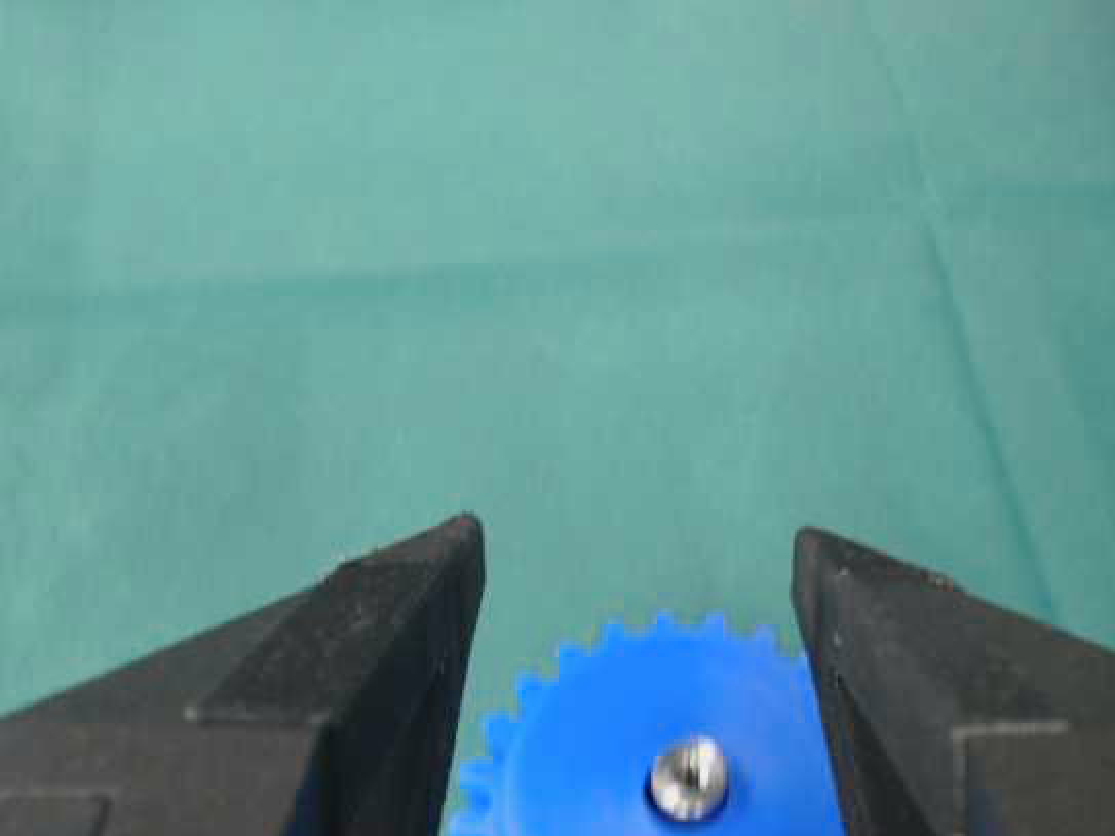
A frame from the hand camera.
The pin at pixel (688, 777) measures 0.5 inches across.
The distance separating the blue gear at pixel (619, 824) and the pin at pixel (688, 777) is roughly 0.5 inches.
